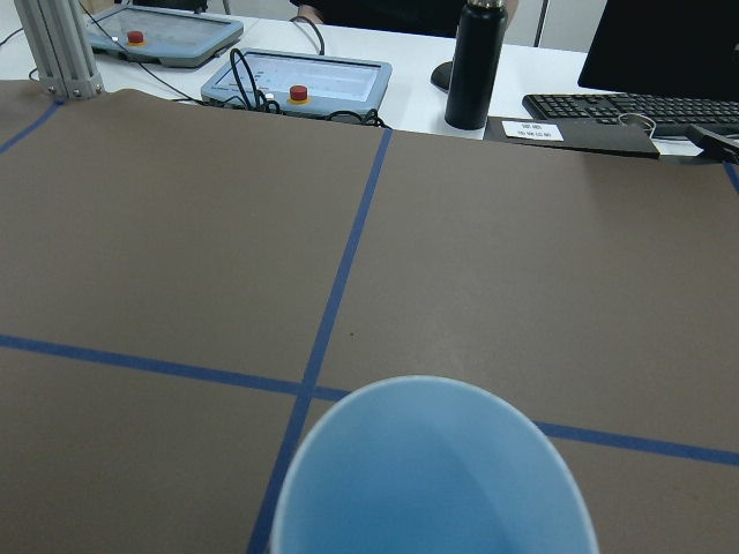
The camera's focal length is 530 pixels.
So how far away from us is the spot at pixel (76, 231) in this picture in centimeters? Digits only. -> 45.9
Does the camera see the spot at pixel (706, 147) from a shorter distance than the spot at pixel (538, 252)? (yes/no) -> No
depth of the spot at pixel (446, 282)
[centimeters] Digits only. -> 44.5
